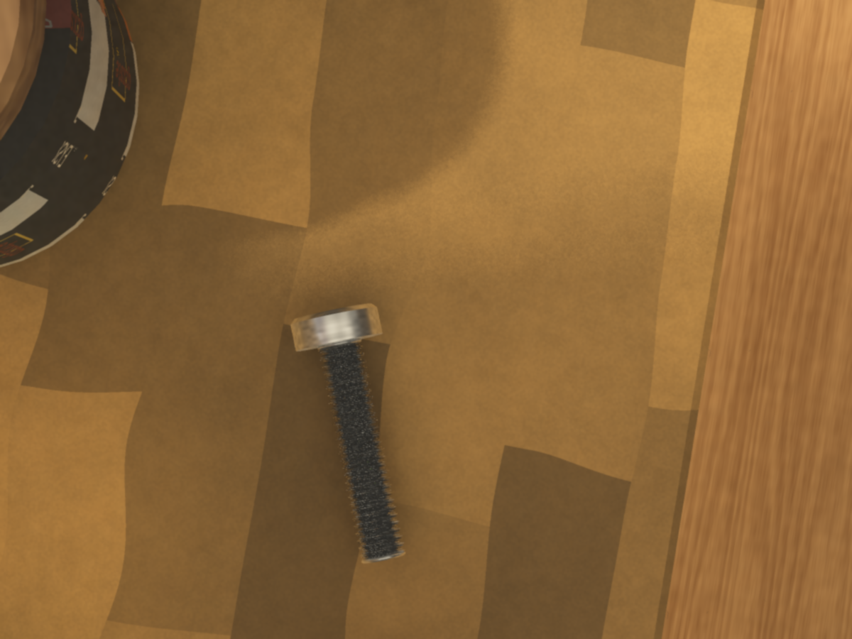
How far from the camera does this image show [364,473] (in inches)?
18.11

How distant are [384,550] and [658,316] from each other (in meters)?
0.079

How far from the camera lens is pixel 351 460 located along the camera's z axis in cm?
46.1

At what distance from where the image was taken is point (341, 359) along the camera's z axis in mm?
460

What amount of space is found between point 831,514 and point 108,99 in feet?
3.470

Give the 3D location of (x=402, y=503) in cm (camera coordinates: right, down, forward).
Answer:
(-0.5, 4.0, 47.2)

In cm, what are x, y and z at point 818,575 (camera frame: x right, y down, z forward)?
(25.9, 16.9, 141.8)

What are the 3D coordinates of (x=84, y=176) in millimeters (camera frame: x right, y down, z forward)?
(-69, -29, 436)

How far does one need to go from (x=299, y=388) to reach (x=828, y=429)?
0.995 meters

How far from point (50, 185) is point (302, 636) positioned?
12.0 centimetres

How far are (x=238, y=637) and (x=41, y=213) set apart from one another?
0.106m

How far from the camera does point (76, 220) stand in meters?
0.462

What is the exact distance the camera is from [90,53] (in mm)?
402

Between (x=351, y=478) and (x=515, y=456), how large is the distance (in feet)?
0.124

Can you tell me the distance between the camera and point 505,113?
1.559 feet

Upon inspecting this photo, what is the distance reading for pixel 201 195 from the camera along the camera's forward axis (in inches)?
18.68

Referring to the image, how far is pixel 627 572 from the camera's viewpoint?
1.547ft

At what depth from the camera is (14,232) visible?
428 mm
